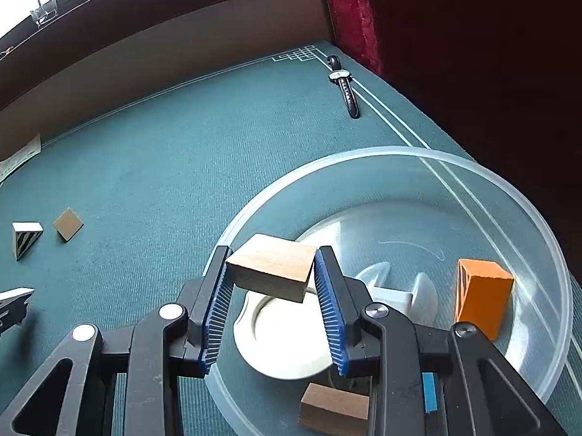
Planning a pinch grasp: is the pale wooden block at pixel 268,265 narrower than the 0.71 in finger gap? True or false? -> False
Now determine: the pale wooden block at pixel 268,265 or the paper sheet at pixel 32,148, which is farther from the camera? -> paper sheet
The orange block at pixel 485,285 — depth? [inches] -> 5.2
The orange block at pixel 485,285 and the pale wooden block at pixel 268,265: distance? [inches] -> 4.9
